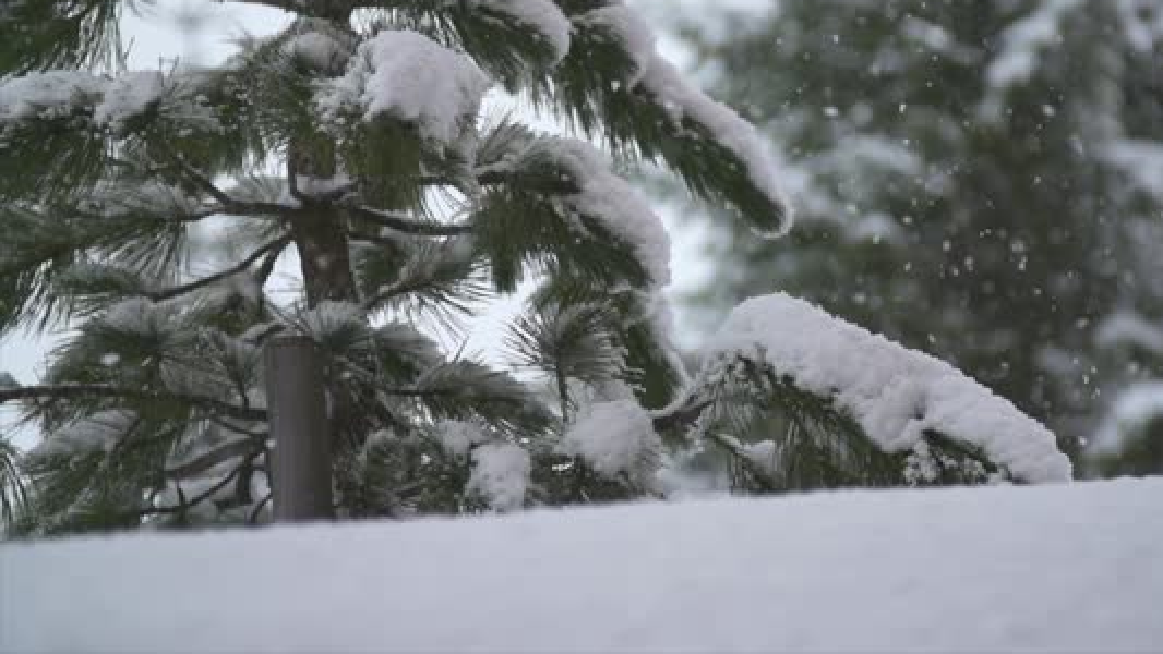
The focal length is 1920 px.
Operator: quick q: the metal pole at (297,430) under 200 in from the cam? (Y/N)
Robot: Y
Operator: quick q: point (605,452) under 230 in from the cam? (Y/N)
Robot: Y
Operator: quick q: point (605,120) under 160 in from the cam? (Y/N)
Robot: Y
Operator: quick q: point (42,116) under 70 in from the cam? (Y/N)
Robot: N
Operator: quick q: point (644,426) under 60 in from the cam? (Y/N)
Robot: N
